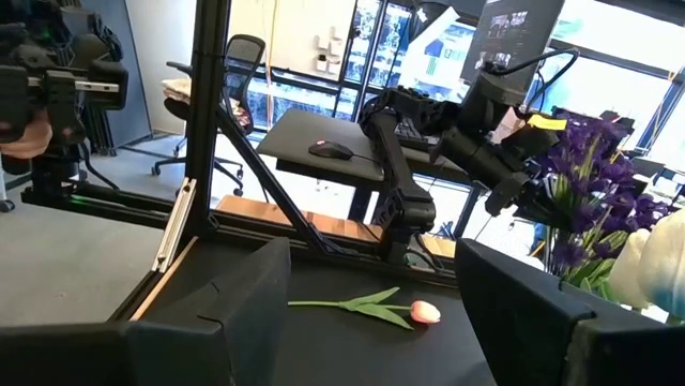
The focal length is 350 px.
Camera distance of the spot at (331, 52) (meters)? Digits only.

2.940

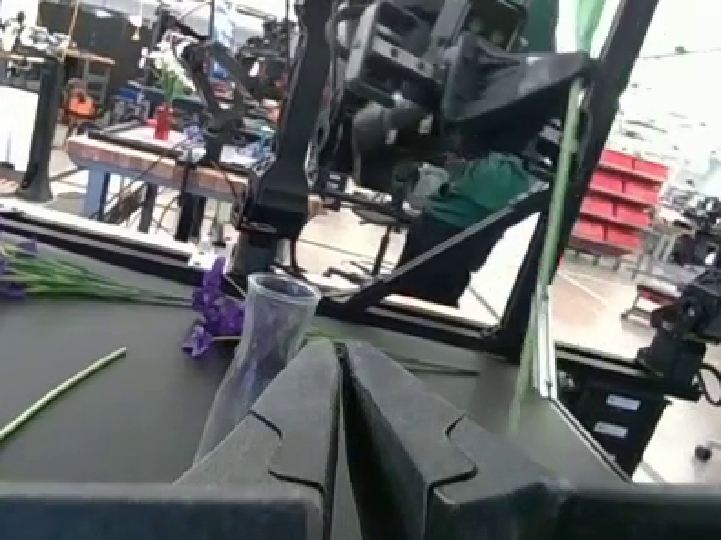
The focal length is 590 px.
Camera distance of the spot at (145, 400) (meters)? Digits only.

0.459

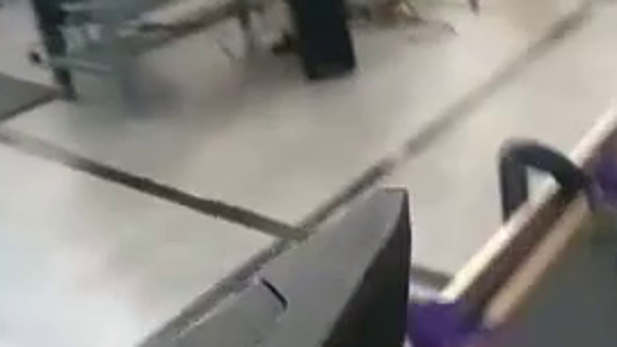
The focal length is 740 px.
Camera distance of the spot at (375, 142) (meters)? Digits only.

3.080

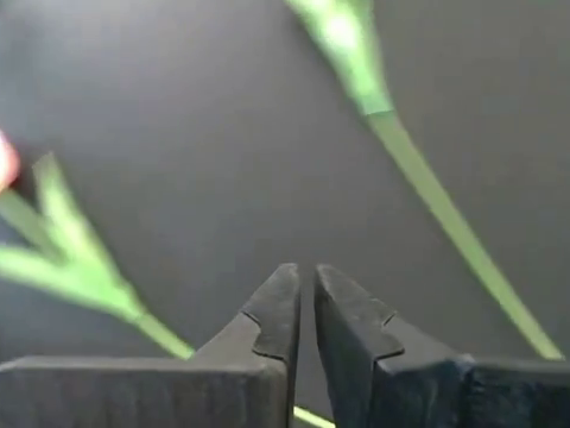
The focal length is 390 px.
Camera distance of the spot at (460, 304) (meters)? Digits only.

0.229

